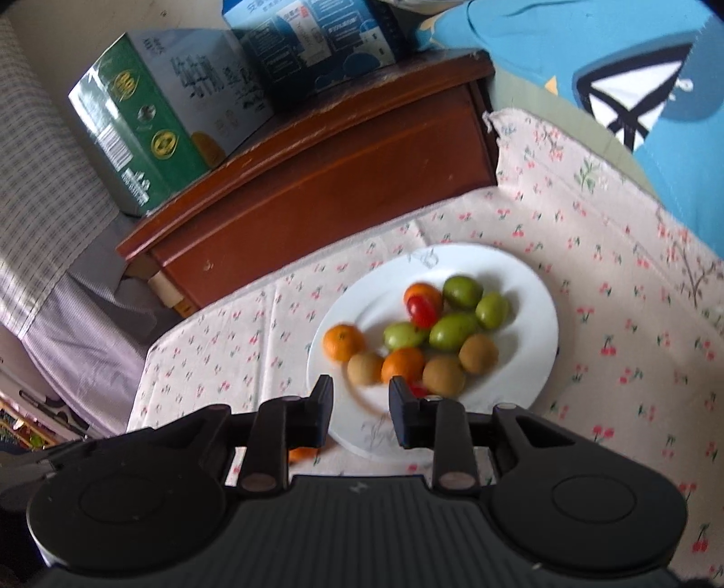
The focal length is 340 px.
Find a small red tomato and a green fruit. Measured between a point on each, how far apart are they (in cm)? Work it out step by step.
Small red tomato: pixel (423, 315), depth ≈ 24.1 cm
Green fruit: pixel (461, 291), depth ≈ 24.9 cm
Gap in the image plane ≈ 3.6 cm
Depth gap = 24.9 - 24.1 = 0.8 cm
Distance = √(gap in the image plane² + depth gap²) = √(3.6² + 0.8²) = 3.7 cm
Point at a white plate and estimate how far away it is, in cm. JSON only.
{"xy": [360, 425], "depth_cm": 22.8}
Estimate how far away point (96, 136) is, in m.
0.260
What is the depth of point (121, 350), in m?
0.523
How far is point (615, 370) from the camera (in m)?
0.173
